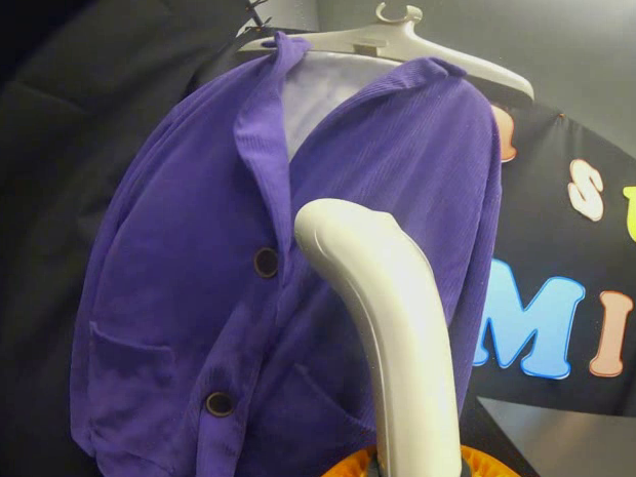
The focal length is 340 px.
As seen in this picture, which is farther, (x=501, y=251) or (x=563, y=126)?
(x=563, y=126)

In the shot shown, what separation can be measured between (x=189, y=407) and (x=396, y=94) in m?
0.323

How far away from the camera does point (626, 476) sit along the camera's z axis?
16.1cm

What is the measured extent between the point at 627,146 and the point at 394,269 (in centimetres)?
138.9

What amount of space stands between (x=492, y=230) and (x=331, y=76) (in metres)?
0.238

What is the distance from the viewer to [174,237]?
26.6cm

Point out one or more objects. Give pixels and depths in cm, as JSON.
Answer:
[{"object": "purple jacket", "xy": [194, 276], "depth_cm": 25.3}]

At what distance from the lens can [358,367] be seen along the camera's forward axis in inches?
8.58

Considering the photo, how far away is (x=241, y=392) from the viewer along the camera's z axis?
8.32 inches

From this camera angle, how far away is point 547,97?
34.97 inches

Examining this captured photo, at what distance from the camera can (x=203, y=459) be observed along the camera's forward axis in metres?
0.187

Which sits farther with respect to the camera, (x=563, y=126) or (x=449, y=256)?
(x=563, y=126)

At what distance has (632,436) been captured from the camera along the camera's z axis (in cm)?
26.8

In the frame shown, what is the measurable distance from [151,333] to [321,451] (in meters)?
0.174

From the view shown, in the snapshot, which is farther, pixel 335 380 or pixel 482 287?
pixel 482 287

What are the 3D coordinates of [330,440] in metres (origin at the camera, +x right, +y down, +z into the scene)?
(-0.001, 0.159, 0.197)

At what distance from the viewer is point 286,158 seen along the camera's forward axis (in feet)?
0.843

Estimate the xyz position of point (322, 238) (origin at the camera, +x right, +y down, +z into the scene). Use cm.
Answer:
(0.2, 0.0, 12.9)
